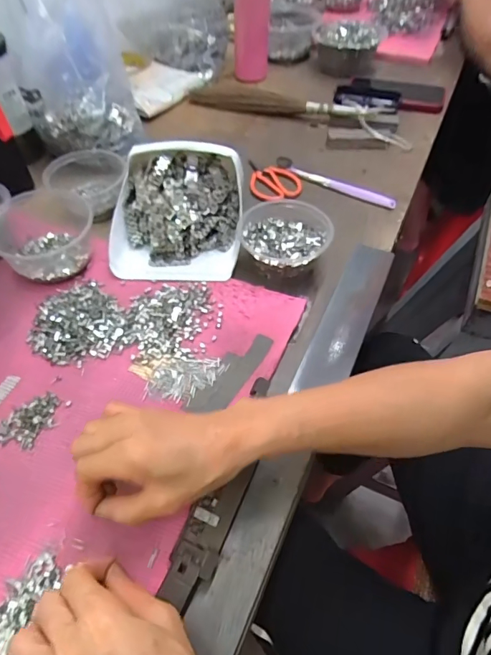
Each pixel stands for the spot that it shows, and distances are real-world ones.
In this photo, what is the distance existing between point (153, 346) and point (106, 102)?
386 mm

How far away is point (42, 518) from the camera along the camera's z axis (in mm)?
330

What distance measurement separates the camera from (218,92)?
0.800 meters

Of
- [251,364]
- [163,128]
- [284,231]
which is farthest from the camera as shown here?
[163,128]

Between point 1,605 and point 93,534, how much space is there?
0.244 feet

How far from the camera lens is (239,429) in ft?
0.965

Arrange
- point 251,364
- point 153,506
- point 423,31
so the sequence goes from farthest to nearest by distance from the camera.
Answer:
1. point 423,31
2. point 251,364
3. point 153,506

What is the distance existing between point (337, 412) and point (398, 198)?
39.6cm

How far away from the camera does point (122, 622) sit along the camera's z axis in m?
0.224

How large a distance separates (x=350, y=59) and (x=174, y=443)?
2.723 feet

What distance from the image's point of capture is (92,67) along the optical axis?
23.86 inches

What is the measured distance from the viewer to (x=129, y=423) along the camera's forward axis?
0.291 metres

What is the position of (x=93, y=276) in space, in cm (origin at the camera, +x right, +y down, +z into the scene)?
(-17.6, -5.6, 50.0)

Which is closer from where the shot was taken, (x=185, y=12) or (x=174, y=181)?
(x=174, y=181)

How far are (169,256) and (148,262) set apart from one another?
0.026 m

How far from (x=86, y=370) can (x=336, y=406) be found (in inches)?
9.70

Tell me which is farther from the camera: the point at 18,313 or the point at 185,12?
the point at 185,12

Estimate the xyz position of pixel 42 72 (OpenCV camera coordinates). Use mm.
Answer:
(-261, -322, 575)

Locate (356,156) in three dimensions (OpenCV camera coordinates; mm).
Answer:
(165, -253, 674)

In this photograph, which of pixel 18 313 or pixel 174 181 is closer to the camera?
pixel 18 313

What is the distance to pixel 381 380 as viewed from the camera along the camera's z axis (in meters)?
0.333

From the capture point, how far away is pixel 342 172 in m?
0.664

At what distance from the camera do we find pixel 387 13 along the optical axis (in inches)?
43.94
